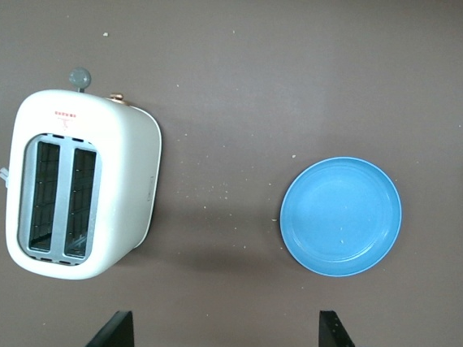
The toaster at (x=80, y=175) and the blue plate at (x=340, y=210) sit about 39cm from each other.
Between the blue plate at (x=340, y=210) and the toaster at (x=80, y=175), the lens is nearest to the toaster.
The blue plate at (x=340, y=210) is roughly 20cm across.
